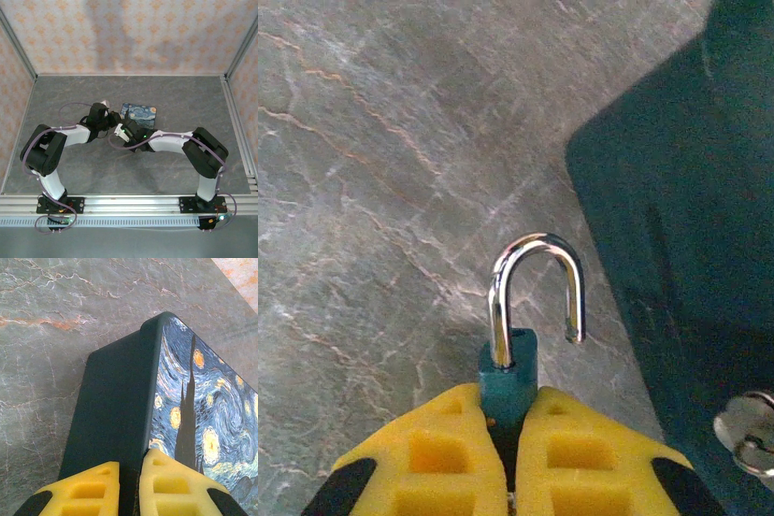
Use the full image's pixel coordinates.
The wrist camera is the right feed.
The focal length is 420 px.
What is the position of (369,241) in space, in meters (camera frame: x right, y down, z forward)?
(-0.038, -0.004, 0.107)

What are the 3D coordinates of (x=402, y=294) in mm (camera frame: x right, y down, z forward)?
(-29, 9, 108)

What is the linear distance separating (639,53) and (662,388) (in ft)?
0.35

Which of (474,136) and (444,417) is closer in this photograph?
(444,417)

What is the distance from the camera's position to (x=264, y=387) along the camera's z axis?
0.319 feet

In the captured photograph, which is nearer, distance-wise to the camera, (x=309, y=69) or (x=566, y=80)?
(x=309, y=69)

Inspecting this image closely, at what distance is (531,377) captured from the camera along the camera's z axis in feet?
0.28

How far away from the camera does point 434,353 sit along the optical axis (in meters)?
0.11

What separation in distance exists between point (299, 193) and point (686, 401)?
11.1 cm

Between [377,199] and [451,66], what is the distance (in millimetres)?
43

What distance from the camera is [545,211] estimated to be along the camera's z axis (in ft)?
0.40

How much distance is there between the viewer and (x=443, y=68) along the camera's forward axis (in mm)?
116

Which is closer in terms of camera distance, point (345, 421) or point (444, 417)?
point (444, 417)

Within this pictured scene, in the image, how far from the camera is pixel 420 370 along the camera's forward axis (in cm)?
10.8

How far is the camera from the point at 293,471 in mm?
98

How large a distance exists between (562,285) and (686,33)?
9.9 cm

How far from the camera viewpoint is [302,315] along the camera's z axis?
101 millimetres
